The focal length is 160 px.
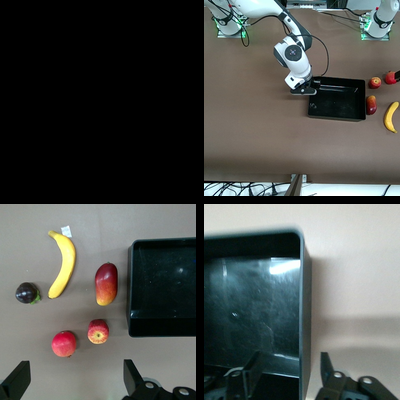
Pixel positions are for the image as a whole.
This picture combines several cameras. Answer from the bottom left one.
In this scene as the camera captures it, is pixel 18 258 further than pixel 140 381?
Yes

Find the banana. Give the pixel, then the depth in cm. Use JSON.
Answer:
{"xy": [63, 263], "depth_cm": 42.6}

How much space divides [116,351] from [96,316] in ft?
0.490

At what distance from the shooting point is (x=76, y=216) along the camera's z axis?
42.2 centimetres

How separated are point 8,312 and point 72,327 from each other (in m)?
0.221

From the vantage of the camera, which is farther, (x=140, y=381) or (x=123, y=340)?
(x=123, y=340)

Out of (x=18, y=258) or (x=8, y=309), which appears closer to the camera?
(x=18, y=258)

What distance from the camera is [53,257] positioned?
454mm

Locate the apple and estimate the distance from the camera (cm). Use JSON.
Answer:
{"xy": [97, 331], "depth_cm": 46.0}

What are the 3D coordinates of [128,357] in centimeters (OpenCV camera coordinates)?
(10.6, 19.6, 56.0)

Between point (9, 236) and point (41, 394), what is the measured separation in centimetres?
58.8

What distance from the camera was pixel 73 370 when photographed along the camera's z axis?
1.895ft

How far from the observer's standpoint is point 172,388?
1.969 ft

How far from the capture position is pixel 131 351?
55.2cm

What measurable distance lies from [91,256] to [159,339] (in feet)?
1.150

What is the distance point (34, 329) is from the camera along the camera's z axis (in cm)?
52.6

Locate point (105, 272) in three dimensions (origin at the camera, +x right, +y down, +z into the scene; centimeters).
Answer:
(2.0, -7.8, 41.7)

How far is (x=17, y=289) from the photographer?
17.30 inches

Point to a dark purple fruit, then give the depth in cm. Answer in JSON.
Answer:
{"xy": [28, 293], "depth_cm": 43.6}

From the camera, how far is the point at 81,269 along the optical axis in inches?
18.35

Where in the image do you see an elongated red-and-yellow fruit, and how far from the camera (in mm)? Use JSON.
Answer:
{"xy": [106, 283], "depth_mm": 423}
